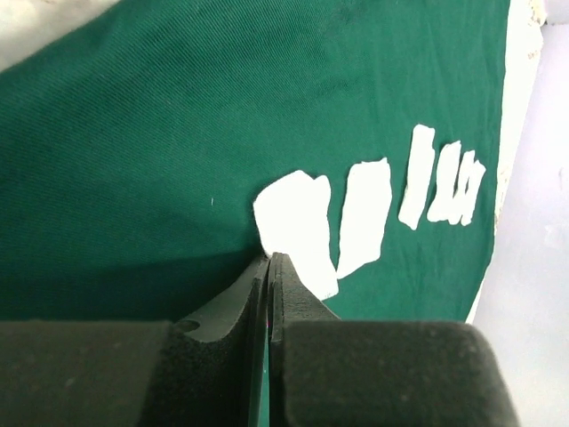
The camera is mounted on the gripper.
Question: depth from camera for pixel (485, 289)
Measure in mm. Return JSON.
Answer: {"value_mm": 708}

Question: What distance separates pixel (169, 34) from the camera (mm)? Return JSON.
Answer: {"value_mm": 92}

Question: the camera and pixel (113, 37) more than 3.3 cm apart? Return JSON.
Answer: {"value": true}

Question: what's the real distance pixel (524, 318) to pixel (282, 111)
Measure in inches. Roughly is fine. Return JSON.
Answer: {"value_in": 29}

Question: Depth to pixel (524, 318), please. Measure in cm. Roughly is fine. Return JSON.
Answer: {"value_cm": 67}

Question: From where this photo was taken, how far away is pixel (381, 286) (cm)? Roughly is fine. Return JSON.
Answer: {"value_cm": 26}

